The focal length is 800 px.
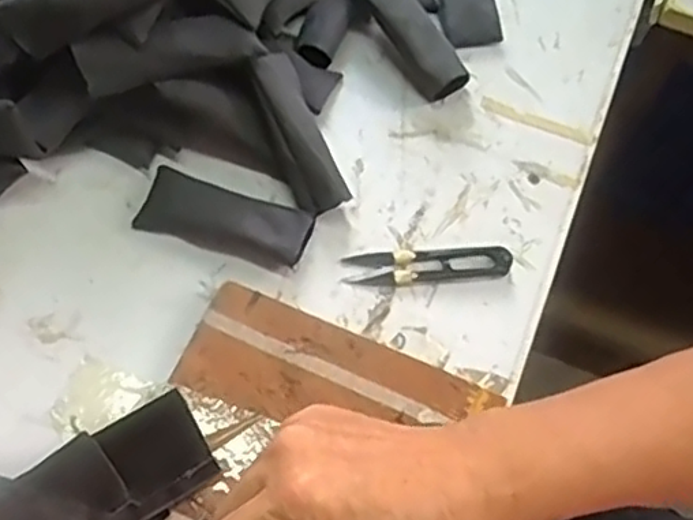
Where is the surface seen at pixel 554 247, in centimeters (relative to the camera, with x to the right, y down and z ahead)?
(13.2, -0.7, 50.7)

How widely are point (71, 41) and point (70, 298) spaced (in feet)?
0.482

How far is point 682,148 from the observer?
0.908 meters

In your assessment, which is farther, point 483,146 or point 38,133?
point 483,146

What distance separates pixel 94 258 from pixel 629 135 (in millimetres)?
682

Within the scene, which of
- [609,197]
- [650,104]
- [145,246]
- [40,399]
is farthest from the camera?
[609,197]

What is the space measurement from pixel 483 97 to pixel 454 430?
1.020 feet

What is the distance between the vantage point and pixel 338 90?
0.547 metres

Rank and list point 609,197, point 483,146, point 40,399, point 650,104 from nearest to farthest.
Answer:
point 40,399 < point 483,146 < point 650,104 < point 609,197

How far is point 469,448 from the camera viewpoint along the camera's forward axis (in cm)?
29.2

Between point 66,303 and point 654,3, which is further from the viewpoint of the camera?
point 654,3

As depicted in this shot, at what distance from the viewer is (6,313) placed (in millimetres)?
463

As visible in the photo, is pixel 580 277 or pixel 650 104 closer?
pixel 650 104

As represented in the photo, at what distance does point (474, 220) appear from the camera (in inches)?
20.06

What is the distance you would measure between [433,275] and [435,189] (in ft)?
0.215

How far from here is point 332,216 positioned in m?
0.506

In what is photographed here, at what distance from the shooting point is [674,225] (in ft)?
3.307

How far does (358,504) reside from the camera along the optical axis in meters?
0.263

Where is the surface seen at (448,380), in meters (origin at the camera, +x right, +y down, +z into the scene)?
(0.058, 0.068, 0.451)

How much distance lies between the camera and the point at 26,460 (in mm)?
425

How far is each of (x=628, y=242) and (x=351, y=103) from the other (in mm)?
648

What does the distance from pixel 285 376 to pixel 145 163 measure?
0.172 metres

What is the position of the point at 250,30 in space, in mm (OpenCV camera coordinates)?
(-57, -135, 475)
